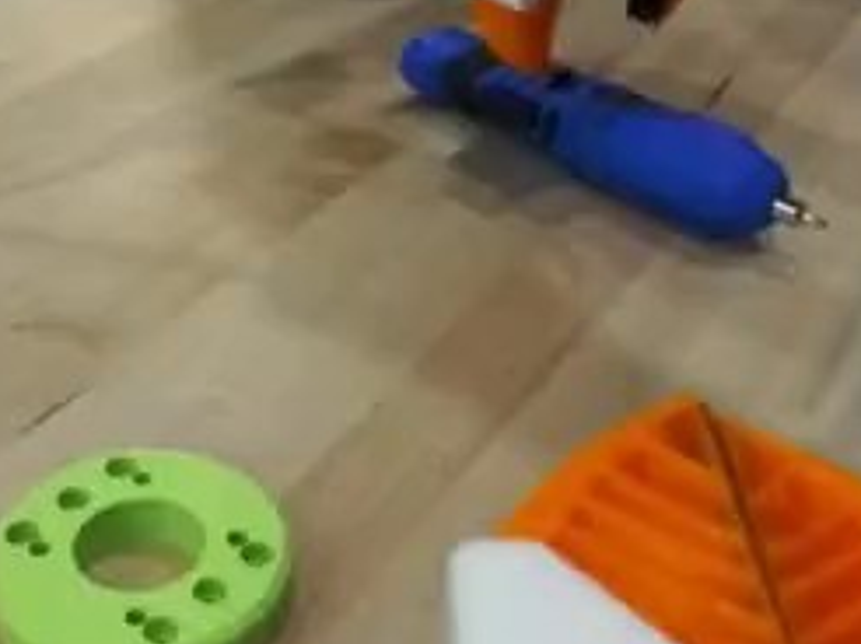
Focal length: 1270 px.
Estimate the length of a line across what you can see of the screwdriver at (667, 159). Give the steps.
Physical span ≈ 21.1 cm
Edges: (415, 43), (812, 226)
Span in the image = √((812 - 415)² + (226 - 43)²) = 437 px
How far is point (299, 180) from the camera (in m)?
0.58
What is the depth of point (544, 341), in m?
0.49
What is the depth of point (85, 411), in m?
0.45
